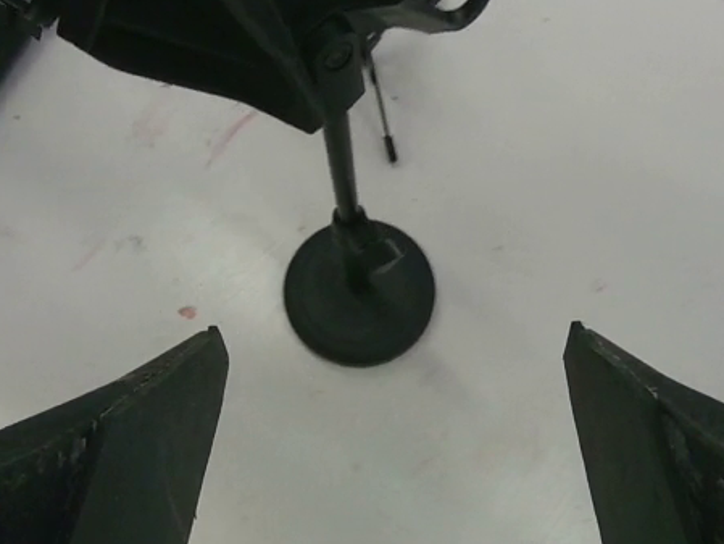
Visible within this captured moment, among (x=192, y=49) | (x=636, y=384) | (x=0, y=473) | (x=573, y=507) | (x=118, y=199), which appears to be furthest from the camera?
(x=118, y=199)

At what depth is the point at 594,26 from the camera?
0.558m

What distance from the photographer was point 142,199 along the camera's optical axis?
1.743ft

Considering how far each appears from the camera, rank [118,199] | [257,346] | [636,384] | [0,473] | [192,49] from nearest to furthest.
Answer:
[0,473] → [636,384] → [192,49] → [257,346] → [118,199]

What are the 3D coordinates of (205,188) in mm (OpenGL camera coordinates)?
(-127, 69, -531)

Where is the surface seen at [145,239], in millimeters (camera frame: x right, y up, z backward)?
(-170, 26, -519)

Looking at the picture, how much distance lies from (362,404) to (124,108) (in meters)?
0.325

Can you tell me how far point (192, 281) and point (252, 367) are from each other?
84 millimetres

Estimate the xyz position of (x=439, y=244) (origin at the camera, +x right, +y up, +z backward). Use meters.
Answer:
(0.062, 0.022, -0.501)

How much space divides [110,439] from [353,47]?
0.514 feet

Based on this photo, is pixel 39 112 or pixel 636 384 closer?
pixel 636 384

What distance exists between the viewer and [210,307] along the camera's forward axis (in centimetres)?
49.8

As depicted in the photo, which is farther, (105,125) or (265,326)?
(105,125)

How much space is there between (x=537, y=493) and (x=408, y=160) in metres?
0.277

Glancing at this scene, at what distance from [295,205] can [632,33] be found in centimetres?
34.5

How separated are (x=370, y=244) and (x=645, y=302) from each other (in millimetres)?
255

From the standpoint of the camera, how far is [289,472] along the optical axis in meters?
0.455

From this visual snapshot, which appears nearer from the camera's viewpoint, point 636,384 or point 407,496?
point 636,384

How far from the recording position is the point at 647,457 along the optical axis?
9.4 centimetres

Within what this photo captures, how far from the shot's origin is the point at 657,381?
0.342 feet

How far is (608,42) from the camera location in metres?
0.552

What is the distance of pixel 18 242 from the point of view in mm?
526

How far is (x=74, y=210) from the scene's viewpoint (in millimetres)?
532
